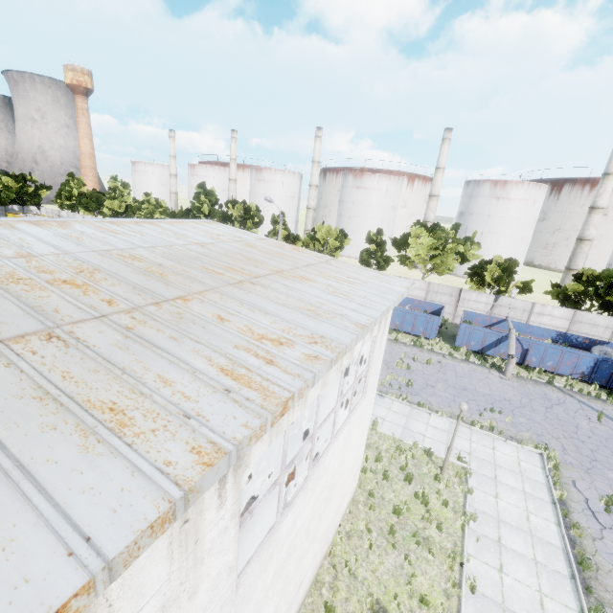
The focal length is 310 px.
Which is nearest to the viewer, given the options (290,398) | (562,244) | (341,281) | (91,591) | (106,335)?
(91,591)

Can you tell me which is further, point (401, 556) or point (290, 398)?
point (401, 556)

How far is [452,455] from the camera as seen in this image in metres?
13.9

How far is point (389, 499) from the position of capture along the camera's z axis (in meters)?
11.4

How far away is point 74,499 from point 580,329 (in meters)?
35.7

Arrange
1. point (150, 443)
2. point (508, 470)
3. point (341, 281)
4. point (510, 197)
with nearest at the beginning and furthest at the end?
point (150, 443) → point (341, 281) → point (508, 470) → point (510, 197)

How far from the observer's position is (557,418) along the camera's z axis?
17.5 meters

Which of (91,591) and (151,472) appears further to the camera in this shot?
(151,472)

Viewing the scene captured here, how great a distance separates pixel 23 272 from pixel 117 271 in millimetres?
1243

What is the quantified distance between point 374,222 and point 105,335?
64.6m

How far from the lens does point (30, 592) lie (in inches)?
58.1

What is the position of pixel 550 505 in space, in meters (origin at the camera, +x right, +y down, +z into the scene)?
(9.46, 7.71, 11.89)

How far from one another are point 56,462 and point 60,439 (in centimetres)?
21

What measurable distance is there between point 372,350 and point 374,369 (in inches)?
35.1

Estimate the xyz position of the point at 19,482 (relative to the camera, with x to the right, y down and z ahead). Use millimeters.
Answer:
(-1800, 1103, 1923)

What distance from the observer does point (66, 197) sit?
63.5 m

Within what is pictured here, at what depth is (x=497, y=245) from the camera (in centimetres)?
5338

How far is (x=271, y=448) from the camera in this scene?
1067 cm

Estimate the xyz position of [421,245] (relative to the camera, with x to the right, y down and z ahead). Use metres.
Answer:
(12.66, -6.67, 33.62)

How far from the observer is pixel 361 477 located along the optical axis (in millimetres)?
12219

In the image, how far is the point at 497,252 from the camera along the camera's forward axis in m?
53.7

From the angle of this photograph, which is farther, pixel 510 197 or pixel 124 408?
pixel 510 197

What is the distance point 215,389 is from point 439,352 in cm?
2431
